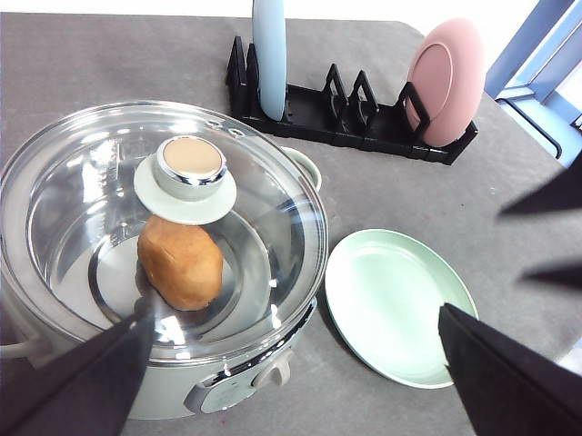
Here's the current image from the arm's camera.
To retreat from the orange-brown potato, should a gripper at the image's centre head right or left in the picture?
Answer:
right
Does the left half of the photo contain less or more of the green plate at pixel [388, 285] than the right half?
Answer:
less
